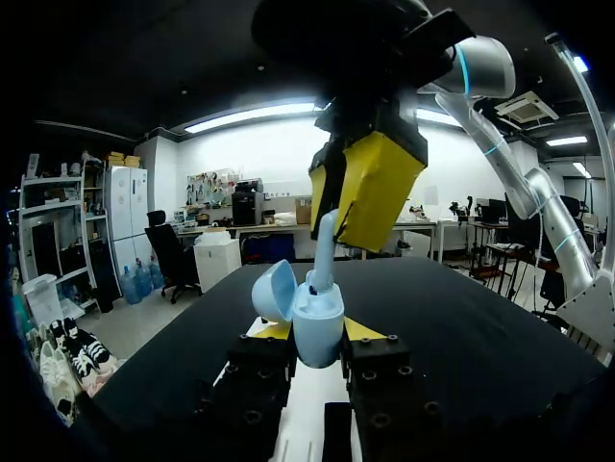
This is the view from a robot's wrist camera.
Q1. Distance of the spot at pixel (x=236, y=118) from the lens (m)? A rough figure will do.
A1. 2.5

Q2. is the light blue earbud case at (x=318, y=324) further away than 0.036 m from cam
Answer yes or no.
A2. yes

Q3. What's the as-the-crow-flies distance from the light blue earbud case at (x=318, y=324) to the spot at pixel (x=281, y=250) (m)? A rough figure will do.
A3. 2.9

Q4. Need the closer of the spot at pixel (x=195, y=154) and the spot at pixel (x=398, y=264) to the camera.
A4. spot at pixel (x=398, y=264)

